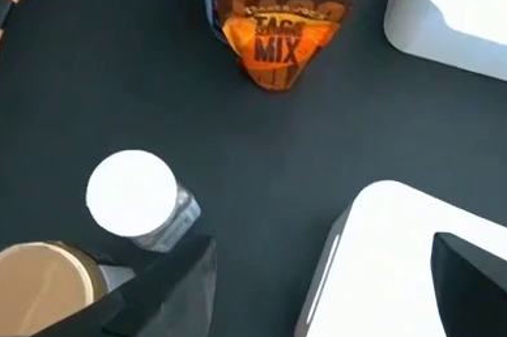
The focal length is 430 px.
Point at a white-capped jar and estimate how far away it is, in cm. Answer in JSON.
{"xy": [130, 192], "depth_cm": 21.1}
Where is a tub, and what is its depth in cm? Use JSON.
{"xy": [28, 289], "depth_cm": 19.1}
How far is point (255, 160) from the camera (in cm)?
33.2
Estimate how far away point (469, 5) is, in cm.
30.9
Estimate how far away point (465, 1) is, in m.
0.31
